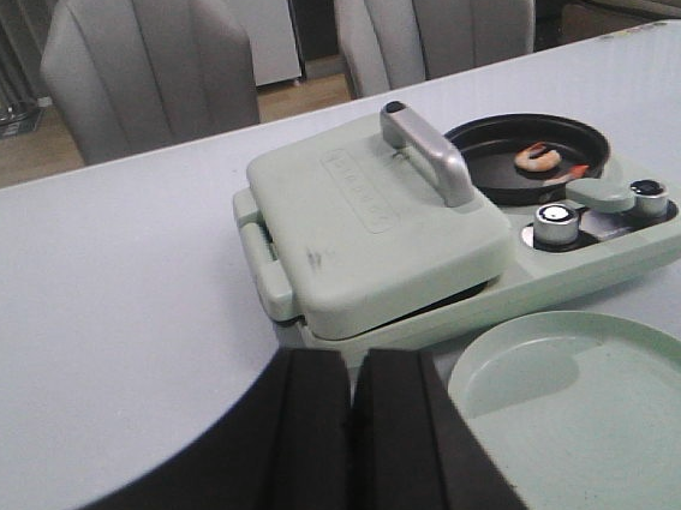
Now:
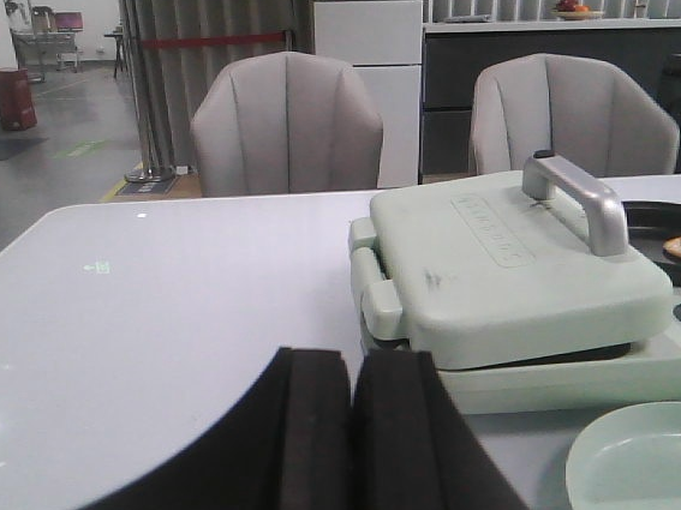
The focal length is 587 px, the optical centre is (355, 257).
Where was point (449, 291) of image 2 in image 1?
[330, 268]
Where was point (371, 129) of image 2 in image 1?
[237, 42]
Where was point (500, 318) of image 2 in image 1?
[375, 288]
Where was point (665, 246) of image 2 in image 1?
[516, 161]
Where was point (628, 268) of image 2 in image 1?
[475, 216]
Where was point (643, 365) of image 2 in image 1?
[498, 295]
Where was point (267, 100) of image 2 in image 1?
[117, 28]
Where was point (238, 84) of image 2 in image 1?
[80, 16]
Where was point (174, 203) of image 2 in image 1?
[47, 181]
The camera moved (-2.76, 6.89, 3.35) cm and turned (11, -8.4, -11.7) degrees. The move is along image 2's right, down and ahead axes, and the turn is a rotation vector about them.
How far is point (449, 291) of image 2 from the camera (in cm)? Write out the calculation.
Match in image 1: (330, 268)
Lens distortion: small
Corrected for the turn = (330, 268) rotated by (-11, 8.4, 11.7) degrees = (403, 386)
Shift in y = 386 − 291 = 95 px
Pixels from centre = 386 − 257 = 129 px
Depth = (focal length × move down − pixels from centre × move ahead) ÷ shift = (587 × 6.89 − 129 × 3.35) ÷ 95 = (4044.43 − 432.15) ÷ 95 = 3612.28 ÷ 95 = 38.0 cm
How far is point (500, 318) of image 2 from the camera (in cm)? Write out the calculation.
Match in image 1: (375, 288)
Lens distortion: small
Corrected for the turn = (375, 288) rotated by (-11, 8.4, 11.7) degrees = (445, 417)
Shift in y = 417 − 318 = 99 px
Pixels from centre = 417 − 257 = 160 px
Depth = (focal length × move down − pixels from centre × move ahead) ÷ shift = (587 × 6.89 − 160 × 3.35) ÷ 99 = (4044.43 − 536) ÷ 99 = 3508.43 ÷ 99 = 35.4 cm
